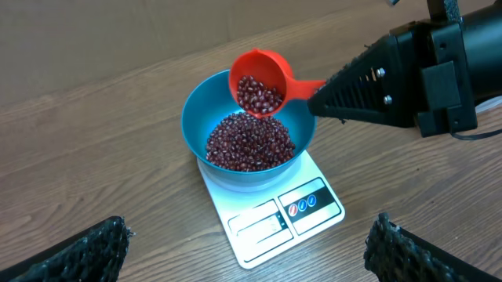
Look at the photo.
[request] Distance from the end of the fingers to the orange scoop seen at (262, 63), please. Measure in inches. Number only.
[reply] 7.1
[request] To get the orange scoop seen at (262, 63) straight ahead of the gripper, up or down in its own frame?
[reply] up
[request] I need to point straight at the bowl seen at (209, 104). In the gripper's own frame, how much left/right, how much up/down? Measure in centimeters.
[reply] 6.0 to the left, 4.1 down
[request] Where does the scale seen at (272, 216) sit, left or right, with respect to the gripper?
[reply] right
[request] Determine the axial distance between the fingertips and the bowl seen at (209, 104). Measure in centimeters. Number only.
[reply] 28.0
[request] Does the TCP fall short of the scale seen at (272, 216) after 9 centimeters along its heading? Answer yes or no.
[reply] Yes.
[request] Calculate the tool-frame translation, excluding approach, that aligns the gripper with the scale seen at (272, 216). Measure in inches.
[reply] 1.1 to the right, 6.2 down
